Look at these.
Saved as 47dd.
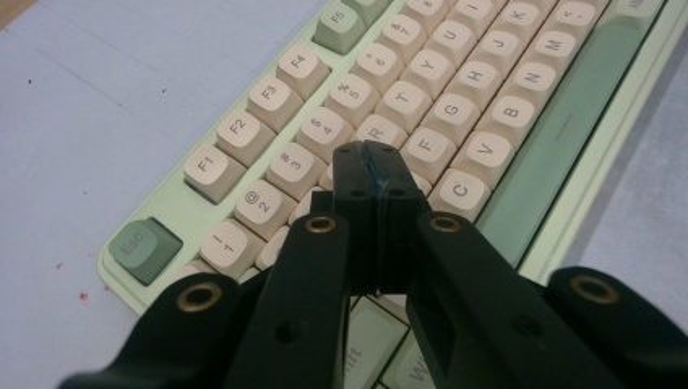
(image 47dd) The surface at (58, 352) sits 5.9 inches from the camera.
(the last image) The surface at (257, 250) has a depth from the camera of 4.9 inches.
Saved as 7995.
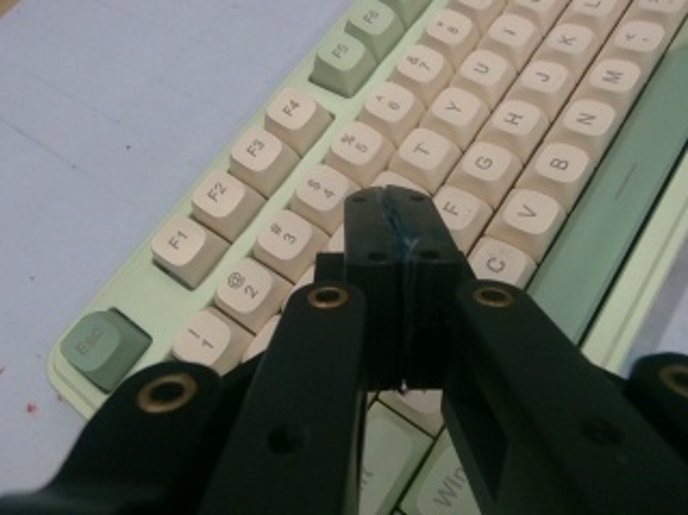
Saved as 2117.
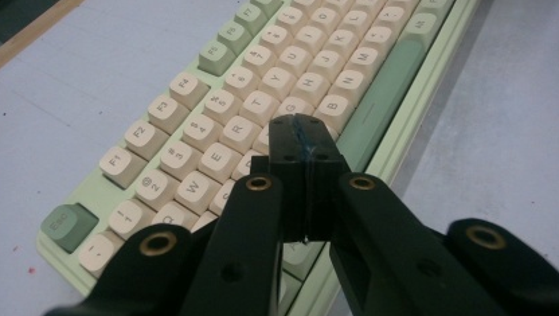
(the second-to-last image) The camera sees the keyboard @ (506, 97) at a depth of 6.0 inches.
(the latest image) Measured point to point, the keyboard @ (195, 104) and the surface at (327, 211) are 4.5 inches apart.
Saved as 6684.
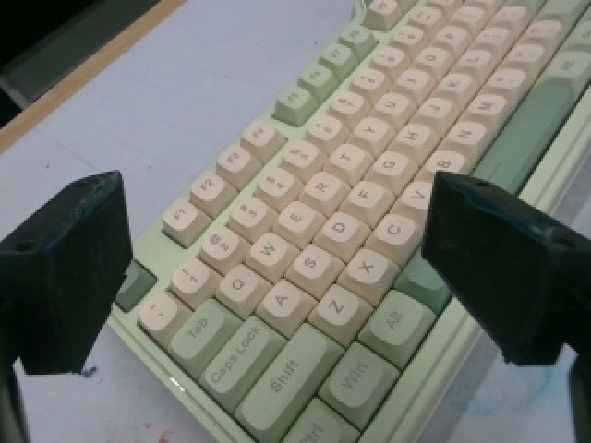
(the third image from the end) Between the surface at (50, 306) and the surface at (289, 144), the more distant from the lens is the surface at (50, 306).
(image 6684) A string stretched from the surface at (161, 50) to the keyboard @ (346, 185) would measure 11.1 inches.
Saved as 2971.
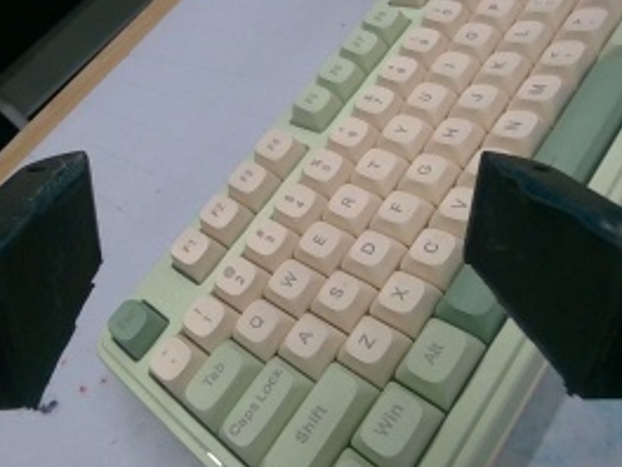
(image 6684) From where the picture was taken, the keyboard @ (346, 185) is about 7.1 inches away.
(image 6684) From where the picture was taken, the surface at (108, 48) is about 17.5 inches away.
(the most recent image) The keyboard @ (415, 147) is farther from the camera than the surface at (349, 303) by 1.2 inches.
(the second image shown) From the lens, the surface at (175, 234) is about 5.7 inches away.
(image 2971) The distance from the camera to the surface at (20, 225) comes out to 2.8 inches.
